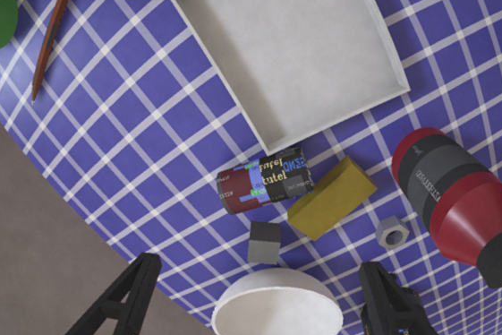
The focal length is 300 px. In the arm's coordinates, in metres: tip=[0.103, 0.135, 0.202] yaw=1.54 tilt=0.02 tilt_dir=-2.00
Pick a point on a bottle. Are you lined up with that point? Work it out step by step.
Bottle: pixel (461, 205)
Where the gripper would land: (266, 126)
Offset right in the image ≈ 0.104 m
Offset up in the image ≈ -0.004 m
Image right, in the arm's axes = (cos(yaw), sin(yaw)) = (cos(1.54), sin(1.54)) = (0.031, 1.000)
Image up, in the arm's axes = (-sin(yaw), cos(yaw)) = (-1.000, 0.031)
Move = offset right × image right + offset up × image up = 0.104 × (0.031, 1.000) + (-0.004) × (-1.000, 0.031) = (0.007, 0.104) m
Target = tip + move = (0.103, 0.135) + (0.007, 0.104) = (0.110, 0.239) m
Distance to move = √(0.007² + 0.104²) = 0.104 m
Lined up (within 0.02 m)? 0.104 ≥ 0.02, so no
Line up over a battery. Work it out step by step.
Battery: pixel (264, 181)
Where the gripper would land: (266, 126)
Offset right in the image ≈ 0.000 m
Offset up in the image ≈ -0.028 m
Image right, in the arm's axes = (cos(yaw), sin(yaw)) = (cos(1.54), sin(1.54)) = (0.031, 1.000)
Image up, in the arm's axes = (-sin(yaw), cos(yaw)) = (-1.000, 0.031)
Move = offset right × image right + offset up × image up = 0.000 × (0.031, 1.000) + (-0.028) × (-1.000, 0.031) = (0.028, -0.001) m
Target = tip + move = (0.103, 0.135) + (0.028, -0.001) = (0.131, 0.134) m
Distance to move = √(0.028² + (-0.001)²) = 0.028 m
Already lined up (within 0.02 m)? 0.028 ≥ 0.02, so no
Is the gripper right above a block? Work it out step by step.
Block: pixel (331, 199)
Where the gripper would land: (266, 126)
Offset right in the image ≈ 0.051 m
Offset up in the image ≈ -0.048 m
Image right, in the arm's axes = (cos(yaw), sin(yaw)) = (cos(1.54), sin(1.54)) = (0.031, 1.000)
Image up, in the arm's axes = (-sin(yaw), cos(yaw)) = (-1.000, 0.031)
Move = offset right × image right + offset up × image up = 0.051 × (0.031, 1.000) + (-0.048) × (-1.000, 0.031) = (0.050, 0.050) m
Target = tip + move = (0.103, 0.135) + (0.050, 0.050) = (0.153, 0.185) m
Distance to move = √(0.050² + 0.050²) = 0.071 m
Lined up (within 0.02 m)? 0.071 ≥ 0.02, so no
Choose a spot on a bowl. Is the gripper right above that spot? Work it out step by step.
Bowl: pixel (276, 313)
Where the gripper would land: (266, 126)
Offset right in the image ≈ 0.022 m
Offset up in the image ≈ -0.205 m
Image right, in the arm's axes = (cos(yaw), sin(yaw)) = (cos(1.54), sin(1.54)) = (0.031, 1.000)
Image up, in the arm's axes = (-sin(yaw), cos(yaw)) = (-1.000, 0.031)
Move = offset right × image right + offset up × image up = 0.022 × (0.031, 1.000) + (-0.205) × (-1.000, 0.031) = (0.206, 0.016) m
Target = tip + move = (0.103, 0.135) + (0.206, 0.016) = (0.309, 0.151) m
Distance to move = √(0.206² + 0.016²) = 0.207 m
Lined up (within 0.02 m)? 0.207 ≥ 0.02, so no
